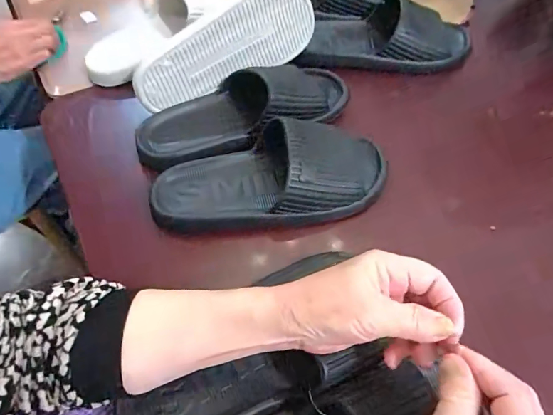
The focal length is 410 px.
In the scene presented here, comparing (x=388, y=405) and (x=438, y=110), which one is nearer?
(x=388, y=405)

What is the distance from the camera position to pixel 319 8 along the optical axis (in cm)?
65.4

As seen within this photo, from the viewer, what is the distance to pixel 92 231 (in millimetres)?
663

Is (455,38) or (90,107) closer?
(90,107)

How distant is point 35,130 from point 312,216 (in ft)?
2.372

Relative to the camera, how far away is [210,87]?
21.79 inches

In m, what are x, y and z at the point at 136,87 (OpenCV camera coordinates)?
(-0.179, -0.153, 0.512)

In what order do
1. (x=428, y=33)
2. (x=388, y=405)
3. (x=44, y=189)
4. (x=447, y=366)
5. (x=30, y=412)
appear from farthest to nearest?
(x=44, y=189) → (x=428, y=33) → (x=388, y=405) → (x=30, y=412) → (x=447, y=366)

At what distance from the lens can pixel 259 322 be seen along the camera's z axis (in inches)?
11.29

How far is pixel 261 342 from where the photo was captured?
0.290m

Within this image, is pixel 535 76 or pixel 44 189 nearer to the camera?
pixel 535 76

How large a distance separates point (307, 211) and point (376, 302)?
0.615 ft

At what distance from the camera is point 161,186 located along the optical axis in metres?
0.453

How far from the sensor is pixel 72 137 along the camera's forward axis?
587 millimetres

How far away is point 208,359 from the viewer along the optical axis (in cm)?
30.1

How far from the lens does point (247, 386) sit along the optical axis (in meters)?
0.347

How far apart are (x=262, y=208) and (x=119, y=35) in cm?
39.0

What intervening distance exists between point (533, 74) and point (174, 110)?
56.8 cm

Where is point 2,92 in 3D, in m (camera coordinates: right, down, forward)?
(-0.605, -0.253, 0.874)

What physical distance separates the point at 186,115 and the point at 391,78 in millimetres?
311

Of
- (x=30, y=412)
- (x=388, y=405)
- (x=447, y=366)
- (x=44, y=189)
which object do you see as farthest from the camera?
(x=44, y=189)

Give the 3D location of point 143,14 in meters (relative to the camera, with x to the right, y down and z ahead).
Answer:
(-0.211, -0.305, 0.635)

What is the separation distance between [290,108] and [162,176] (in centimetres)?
17.7
